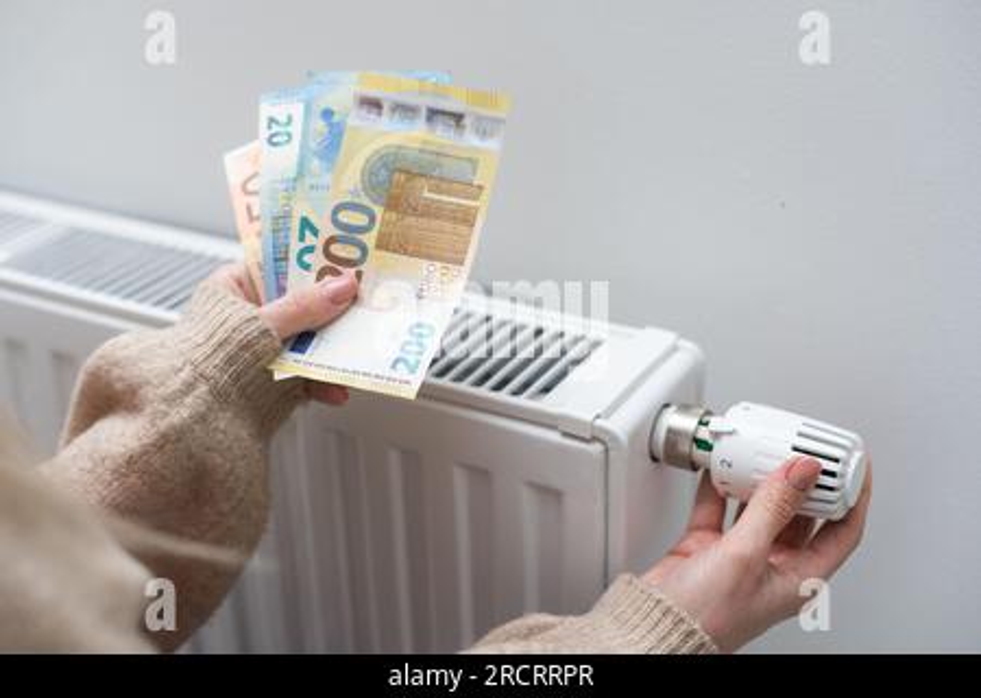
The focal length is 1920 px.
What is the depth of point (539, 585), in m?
0.969
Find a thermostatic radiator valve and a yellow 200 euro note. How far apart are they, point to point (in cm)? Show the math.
Thermostatic radiator valve: at (761, 452), depth ≈ 89.1 cm
Yellow 200 euro note: at (402, 227), depth ≈ 92.2 cm
Offset across the image ≈ 19.9 cm
Depth offset = 92.2 - 89.1 = 3.1 cm
Total distance = √(offset across the image² + depth offset²) = √(19.9² + 3.1²) = 20.1 cm
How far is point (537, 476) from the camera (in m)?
0.929
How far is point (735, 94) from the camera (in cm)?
92.2
